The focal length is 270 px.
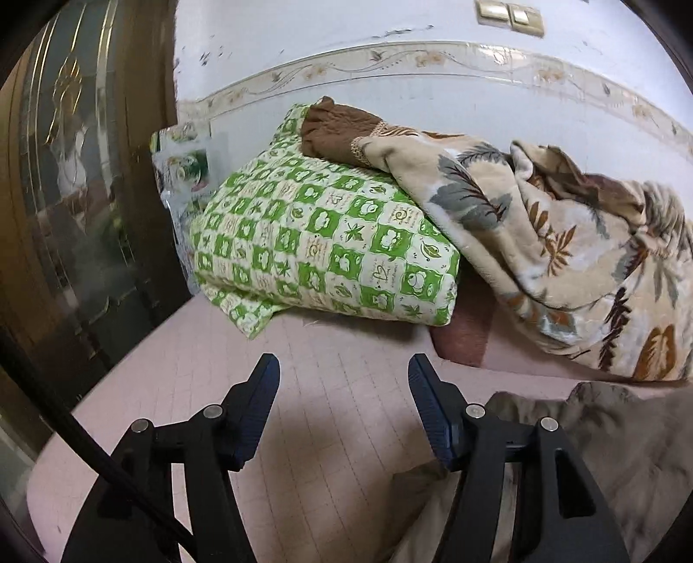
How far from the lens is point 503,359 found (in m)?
0.366

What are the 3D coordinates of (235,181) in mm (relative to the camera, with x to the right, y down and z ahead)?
(-221, -217, 477)

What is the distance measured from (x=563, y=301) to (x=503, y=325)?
0.103m

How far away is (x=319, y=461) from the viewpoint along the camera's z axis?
0.260 m

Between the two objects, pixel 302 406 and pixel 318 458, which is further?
pixel 302 406

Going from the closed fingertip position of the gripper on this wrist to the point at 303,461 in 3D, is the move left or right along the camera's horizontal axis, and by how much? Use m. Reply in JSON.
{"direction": "left", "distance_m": 0.047}

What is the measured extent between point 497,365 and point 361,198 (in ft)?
1.104

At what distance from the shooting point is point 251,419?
0.242 ft

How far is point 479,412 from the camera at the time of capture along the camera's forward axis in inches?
2.76

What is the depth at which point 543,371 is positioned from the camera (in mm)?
337

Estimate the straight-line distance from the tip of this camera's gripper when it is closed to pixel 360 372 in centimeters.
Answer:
25.8

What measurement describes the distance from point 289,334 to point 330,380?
119mm

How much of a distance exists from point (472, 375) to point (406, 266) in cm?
22.5

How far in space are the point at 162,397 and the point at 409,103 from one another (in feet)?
2.508

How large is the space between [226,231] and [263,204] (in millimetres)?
85

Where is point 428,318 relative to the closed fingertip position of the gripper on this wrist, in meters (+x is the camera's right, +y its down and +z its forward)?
(0.102, 0.002, 0.181)

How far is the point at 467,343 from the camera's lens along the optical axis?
1.282ft

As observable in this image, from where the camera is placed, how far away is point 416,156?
1.029 ft

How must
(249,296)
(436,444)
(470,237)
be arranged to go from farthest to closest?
(249,296) → (470,237) → (436,444)

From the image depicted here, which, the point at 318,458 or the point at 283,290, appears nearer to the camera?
the point at 318,458

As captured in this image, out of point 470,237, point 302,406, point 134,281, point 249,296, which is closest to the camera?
point 470,237

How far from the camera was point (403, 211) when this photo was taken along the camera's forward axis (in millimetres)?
313

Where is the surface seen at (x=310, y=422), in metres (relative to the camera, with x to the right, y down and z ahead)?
(-0.043, 0.169, 0.306)

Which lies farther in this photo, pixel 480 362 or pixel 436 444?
pixel 480 362

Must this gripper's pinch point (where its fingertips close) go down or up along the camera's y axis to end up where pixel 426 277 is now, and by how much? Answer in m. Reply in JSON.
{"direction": "up", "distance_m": 0.047}

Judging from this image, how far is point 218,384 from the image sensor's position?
35.4 cm

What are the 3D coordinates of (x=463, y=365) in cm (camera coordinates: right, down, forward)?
(19.5, 12.6, 39.5)
